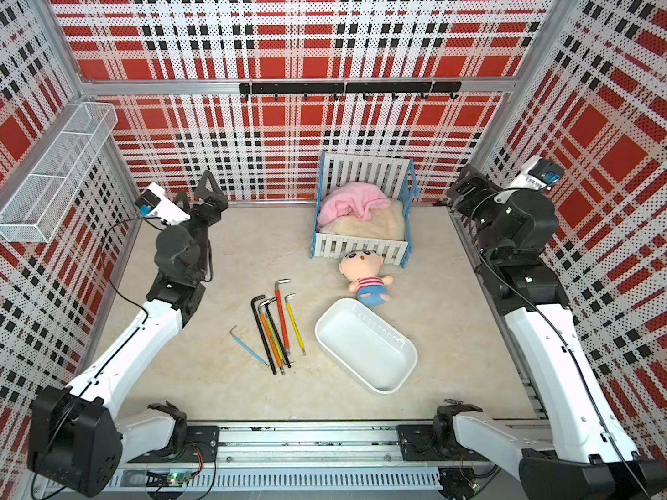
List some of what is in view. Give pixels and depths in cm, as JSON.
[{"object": "cream fluffy blanket", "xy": [387, 221], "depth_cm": 106.3}, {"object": "long black hex key", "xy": [252, 302], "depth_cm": 97.5}, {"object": "blue white toy crib", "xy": [362, 209], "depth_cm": 102.3}]
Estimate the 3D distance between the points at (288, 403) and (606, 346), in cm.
69.3
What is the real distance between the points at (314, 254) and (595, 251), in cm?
67.3
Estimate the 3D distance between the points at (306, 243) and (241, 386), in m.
0.491
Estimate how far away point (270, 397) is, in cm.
82.0
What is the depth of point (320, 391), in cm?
83.3
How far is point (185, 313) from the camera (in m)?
0.572
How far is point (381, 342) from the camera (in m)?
0.900
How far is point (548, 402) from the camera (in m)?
0.424
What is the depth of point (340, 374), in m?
0.856
